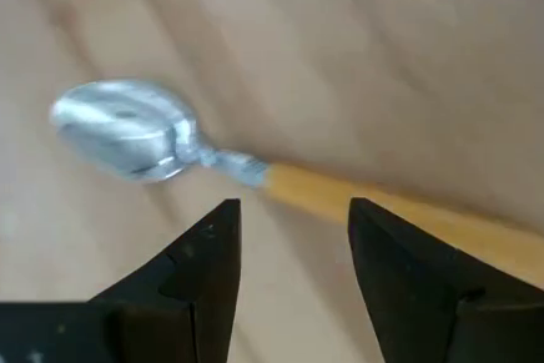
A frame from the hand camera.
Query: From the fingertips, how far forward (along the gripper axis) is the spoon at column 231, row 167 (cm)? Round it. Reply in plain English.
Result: The spoon at column 231, row 167 lies ahead of the gripper tips, along the gripper axis, by 5 cm.
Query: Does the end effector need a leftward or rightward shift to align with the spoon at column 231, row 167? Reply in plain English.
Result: With respect to the fingers, the spoon at column 231, row 167 is located on the left.
